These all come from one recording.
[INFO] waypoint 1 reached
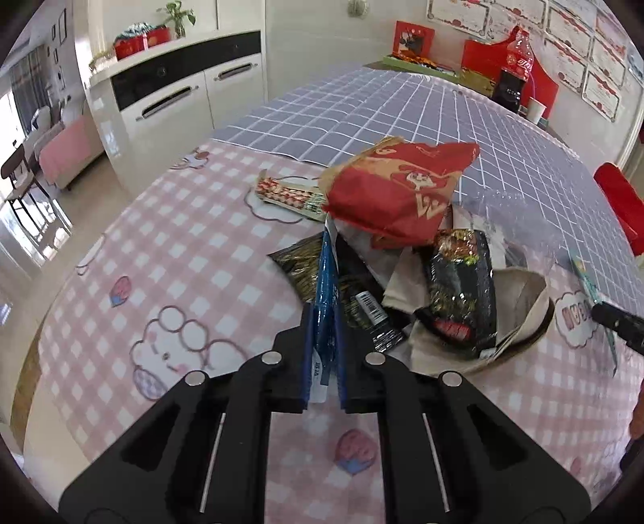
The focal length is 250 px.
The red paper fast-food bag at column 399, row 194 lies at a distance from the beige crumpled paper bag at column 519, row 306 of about 89 mm.
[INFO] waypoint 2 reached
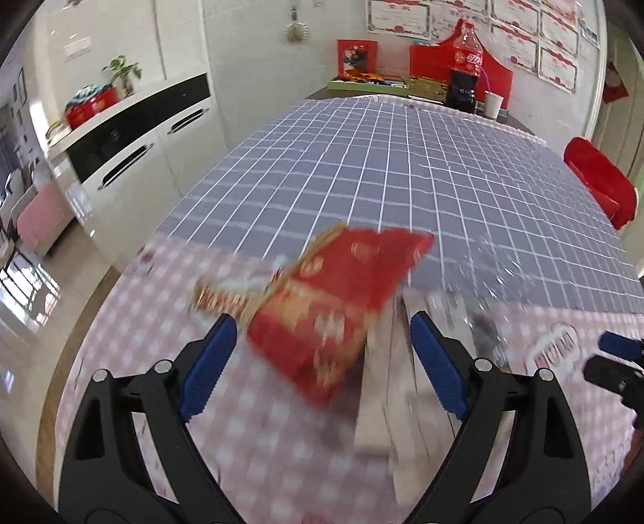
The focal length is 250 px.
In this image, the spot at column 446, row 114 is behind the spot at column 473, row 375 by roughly 496 mm.
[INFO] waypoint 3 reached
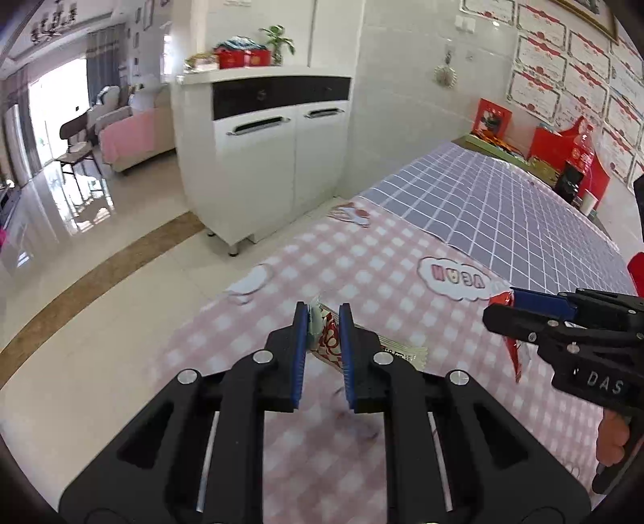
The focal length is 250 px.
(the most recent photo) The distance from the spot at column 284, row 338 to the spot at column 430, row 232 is 249 mm.
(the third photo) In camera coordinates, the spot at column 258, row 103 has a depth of 819 mm.
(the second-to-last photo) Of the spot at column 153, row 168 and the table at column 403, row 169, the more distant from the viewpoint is the spot at column 153, row 168.
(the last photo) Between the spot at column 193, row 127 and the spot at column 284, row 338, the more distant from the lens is the spot at column 193, row 127.
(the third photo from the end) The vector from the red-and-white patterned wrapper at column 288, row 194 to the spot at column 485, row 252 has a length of 146 mm.
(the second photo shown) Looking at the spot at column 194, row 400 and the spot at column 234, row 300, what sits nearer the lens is the spot at column 194, row 400.
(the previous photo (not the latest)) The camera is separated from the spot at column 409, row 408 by 132 mm.
